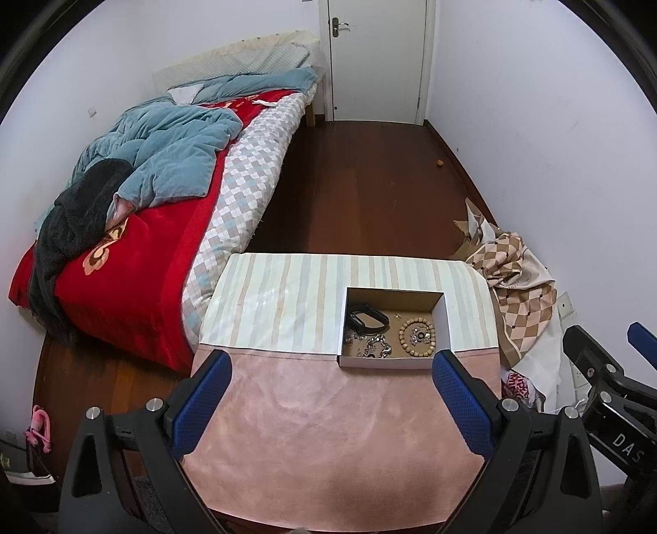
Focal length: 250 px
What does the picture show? A wide-angle view of a bedroom with an unmade bed, a closed door and a covered table holding an open box of jewelry, with blue-padded black grippers in the foreground.
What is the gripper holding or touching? The grippers don't appear to be holding anything.
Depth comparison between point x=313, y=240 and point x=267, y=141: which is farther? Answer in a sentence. Point x=313, y=240 is farther.
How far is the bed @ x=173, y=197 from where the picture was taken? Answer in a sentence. It's roughly 60.6 cm from the lens.
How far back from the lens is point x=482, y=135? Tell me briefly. 109.8 cm from the camera.
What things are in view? A bed with blankets, a door, a covered table, an open box with jewelry, a pile of fabric by the wall, a pink item on the left and black grippers with blue pads.
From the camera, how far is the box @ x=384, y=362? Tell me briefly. About 36.3 cm from the camera.
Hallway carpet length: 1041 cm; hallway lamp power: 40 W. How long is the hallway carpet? The hallway carpet is 1041 cm long.
